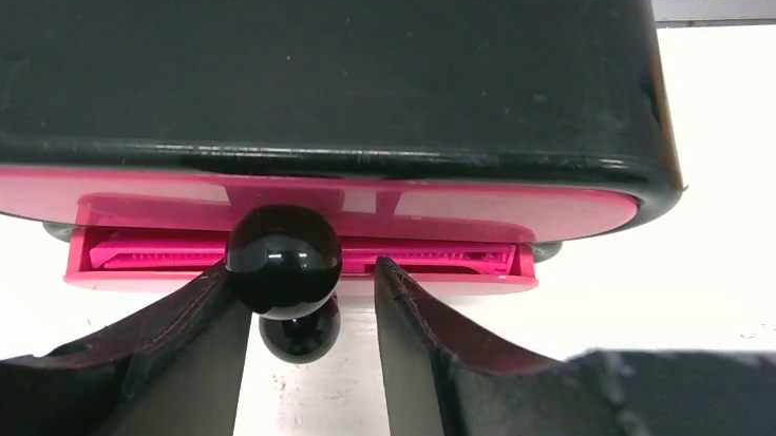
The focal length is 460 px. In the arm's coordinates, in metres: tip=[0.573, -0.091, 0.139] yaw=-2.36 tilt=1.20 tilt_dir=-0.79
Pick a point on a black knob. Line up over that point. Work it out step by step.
Black knob: at (283, 248)
Spot straight below the gripper: (310, 264)
Gap right in the picture ~ -0.005 m
Gap up in the picture ~ -0.005 m (as if seen from straight overhead; perspective puts the point's pixel above the landing spot)
Picture right, in the arm's axes = (cos(yaw), sin(yaw)) = (cos(-2.36), sin(-2.36)) = (-0.710, -0.704)
Picture up, in the arm's axes = (-sin(yaw), cos(yaw)) = (0.704, -0.710)
Move = gap right * picture right + gap up * picture up = -0.005 * (-0.710, -0.704) + (-0.005) * (0.704, -0.710) = (0.000, 0.007) m
New position = tip + move = (0.573, -0.091) + (0.000, 0.007) = (0.573, -0.084) m
Length of the move = sqrt(0.000**2 + 0.007**2) = 0.007 m
Already lined up (within 0.02 m)? 0.007 < 0.02, so yes
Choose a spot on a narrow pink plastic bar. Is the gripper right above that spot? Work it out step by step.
Narrow pink plastic bar: at (125, 253)
Spot straight below the gripper: (310, 264)
Gap right in the picture ~ -0.067 m
Gap up in the picture ~ 0.005 m
Picture right, in the arm's axes = (cos(yaw), sin(yaw)) = (cos(-2.36), sin(-2.36)) = (-0.710, -0.704)
Picture up, in the arm's axes = (-sin(yaw), cos(yaw)) = (0.704, -0.710)
Move = gap right * picture right + gap up * picture up = -0.067 * (-0.710, -0.704) + 0.005 * (0.704, -0.710) = (0.051, 0.044) m
New position = tip + move = (0.573, -0.091) + (0.051, 0.044) = (0.624, -0.047) m
Length of the move = sqrt(0.051**2 + 0.044**2) = 0.067 m
Lined up (within 0.02 m)? 0.067 >= 0.02, so no
